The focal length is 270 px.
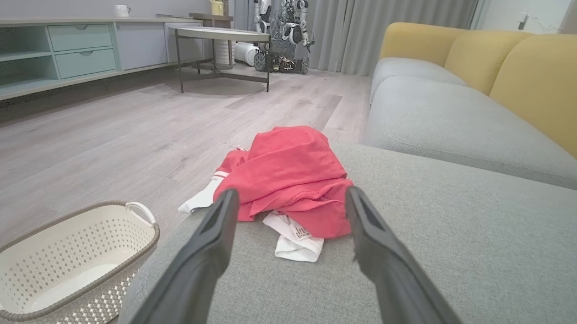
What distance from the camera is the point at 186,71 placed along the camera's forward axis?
288.5 centimetres

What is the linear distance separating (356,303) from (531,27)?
8.056 feet

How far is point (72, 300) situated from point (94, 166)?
818 millimetres

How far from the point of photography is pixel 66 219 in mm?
614

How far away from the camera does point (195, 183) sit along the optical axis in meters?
1.058

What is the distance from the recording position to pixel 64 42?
152.9 cm

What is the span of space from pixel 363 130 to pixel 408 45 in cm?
152.4

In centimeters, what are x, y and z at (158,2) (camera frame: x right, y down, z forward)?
(-121.6, -149.6, 252.8)

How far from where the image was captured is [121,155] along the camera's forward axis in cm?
120.6

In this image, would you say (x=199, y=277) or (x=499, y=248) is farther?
(x=499, y=248)

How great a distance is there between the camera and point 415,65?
2.190m

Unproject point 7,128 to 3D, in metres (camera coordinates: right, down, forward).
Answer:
(-1.477, -0.179, 1.363)

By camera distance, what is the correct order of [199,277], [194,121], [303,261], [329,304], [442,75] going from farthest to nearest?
[442,75], [194,121], [303,261], [329,304], [199,277]

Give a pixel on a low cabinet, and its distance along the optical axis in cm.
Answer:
(48,50), 147.0 cm

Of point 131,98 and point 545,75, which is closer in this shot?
point 545,75

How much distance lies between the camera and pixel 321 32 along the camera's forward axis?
12.046 feet

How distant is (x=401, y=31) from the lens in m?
2.691

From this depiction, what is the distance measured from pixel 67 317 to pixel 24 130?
4.594 ft
